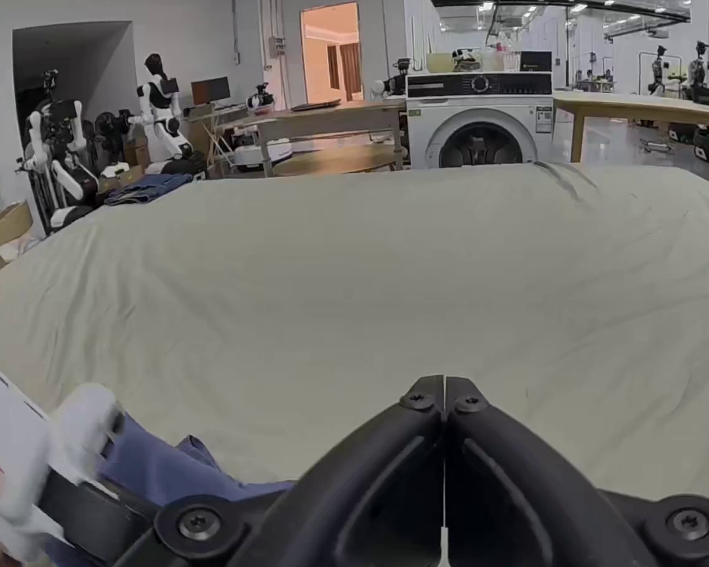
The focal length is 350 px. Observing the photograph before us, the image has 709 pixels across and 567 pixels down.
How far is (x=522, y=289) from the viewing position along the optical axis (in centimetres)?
39.6

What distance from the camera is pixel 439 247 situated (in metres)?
0.526

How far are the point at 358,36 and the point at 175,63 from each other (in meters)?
3.174

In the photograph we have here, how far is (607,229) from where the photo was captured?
47.3cm

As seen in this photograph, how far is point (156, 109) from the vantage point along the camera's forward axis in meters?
3.272

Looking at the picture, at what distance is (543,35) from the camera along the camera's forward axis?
5448 millimetres

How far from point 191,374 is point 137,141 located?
5.205 metres

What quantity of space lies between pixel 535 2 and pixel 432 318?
8520 millimetres

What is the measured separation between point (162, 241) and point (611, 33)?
8.735 meters

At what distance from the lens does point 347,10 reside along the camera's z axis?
205.31 inches

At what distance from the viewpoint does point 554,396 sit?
10.27 inches

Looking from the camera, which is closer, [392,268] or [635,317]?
[635,317]

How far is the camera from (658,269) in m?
0.357

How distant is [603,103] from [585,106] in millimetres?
77

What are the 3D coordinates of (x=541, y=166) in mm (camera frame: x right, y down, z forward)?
(501, -312, 824)

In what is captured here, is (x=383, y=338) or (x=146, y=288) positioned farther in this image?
(x=146, y=288)

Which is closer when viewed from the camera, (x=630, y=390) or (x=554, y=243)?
(x=630, y=390)

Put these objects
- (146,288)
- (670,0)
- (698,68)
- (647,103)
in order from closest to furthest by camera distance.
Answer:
(146,288), (647,103), (698,68), (670,0)

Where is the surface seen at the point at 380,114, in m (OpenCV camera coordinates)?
(0.093, -0.746, 1.451)

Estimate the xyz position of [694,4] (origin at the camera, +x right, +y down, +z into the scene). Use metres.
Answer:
(5.401, -4.533, 2.521)

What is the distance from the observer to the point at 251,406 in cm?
32.1

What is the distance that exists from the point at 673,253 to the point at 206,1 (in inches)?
274.22

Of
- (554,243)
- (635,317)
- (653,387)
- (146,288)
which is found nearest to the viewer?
(653,387)
